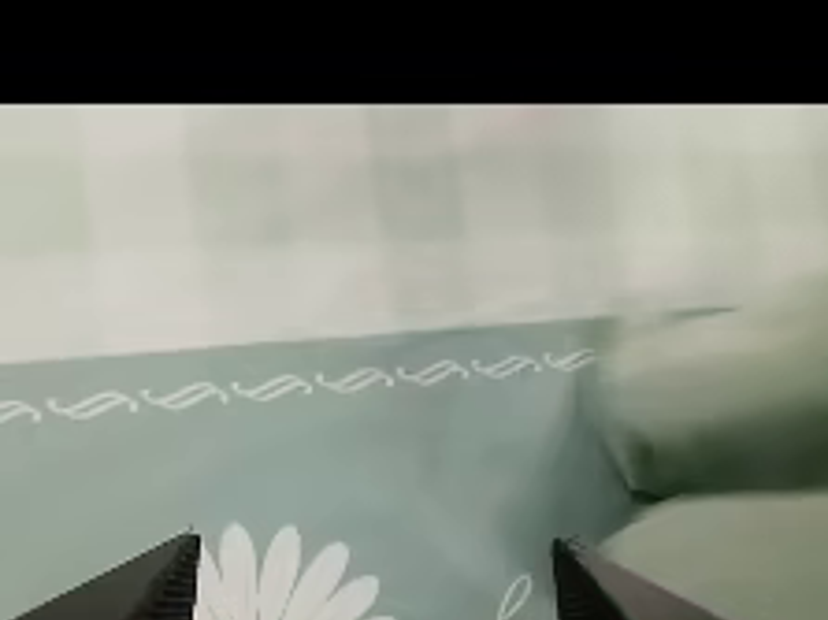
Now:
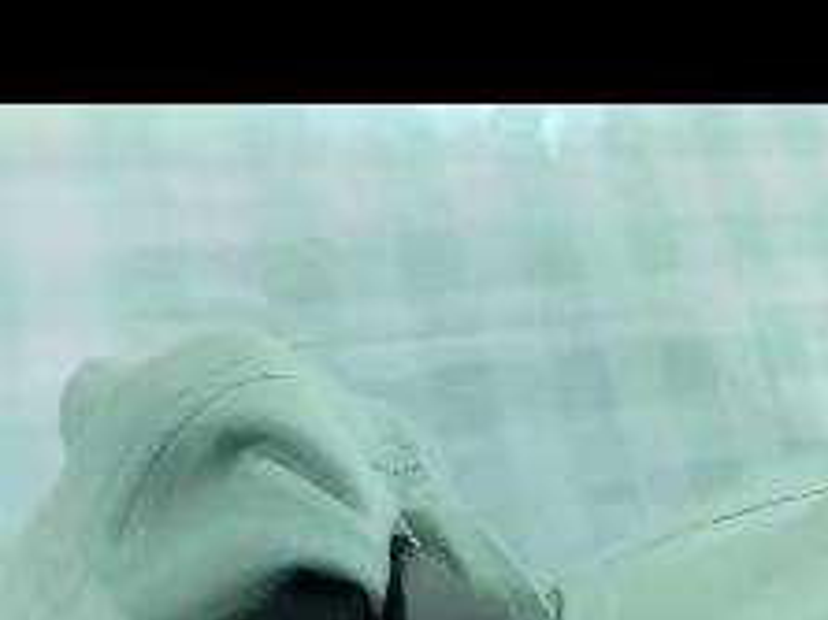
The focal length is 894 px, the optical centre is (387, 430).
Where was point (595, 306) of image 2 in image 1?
out of view
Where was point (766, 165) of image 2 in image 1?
out of view
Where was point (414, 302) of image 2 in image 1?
out of view
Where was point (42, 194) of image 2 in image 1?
out of view
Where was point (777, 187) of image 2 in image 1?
out of view
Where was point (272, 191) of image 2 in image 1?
out of view
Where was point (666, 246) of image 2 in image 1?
out of view
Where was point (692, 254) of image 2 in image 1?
out of view
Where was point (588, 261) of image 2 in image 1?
out of view
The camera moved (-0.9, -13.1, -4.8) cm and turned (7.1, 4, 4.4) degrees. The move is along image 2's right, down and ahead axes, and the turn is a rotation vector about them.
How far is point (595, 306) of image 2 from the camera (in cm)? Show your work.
In image 1: out of view, so can't triangulate
Depth by eye ~ 53.1 cm
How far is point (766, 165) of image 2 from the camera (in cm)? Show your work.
In image 1: out of view, so can't triangulate
Depth by eye ~ 59.9 cm
